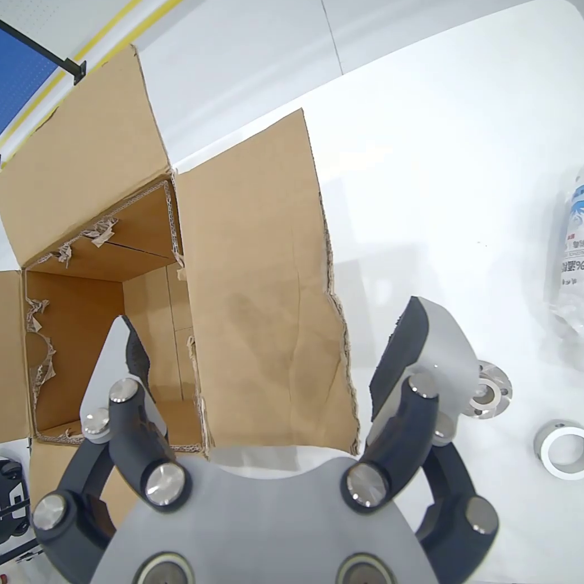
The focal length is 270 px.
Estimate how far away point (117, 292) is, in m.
0.49
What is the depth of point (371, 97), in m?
0.32
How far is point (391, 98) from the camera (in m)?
0.31
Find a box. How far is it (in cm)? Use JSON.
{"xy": [246, 344], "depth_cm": 19.5}
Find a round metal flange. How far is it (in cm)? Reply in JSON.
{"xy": [493, 395], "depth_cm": 24.5}
